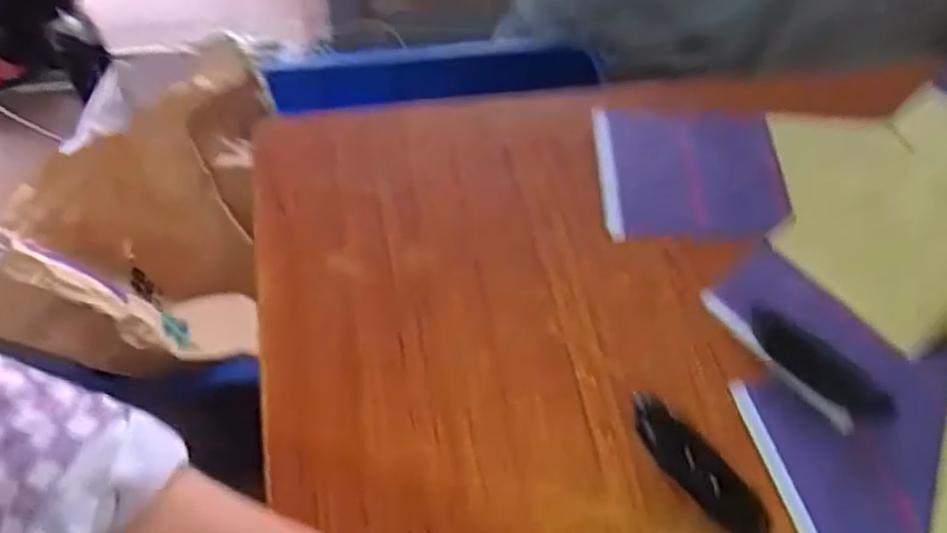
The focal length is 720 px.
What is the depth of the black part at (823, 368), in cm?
37.4
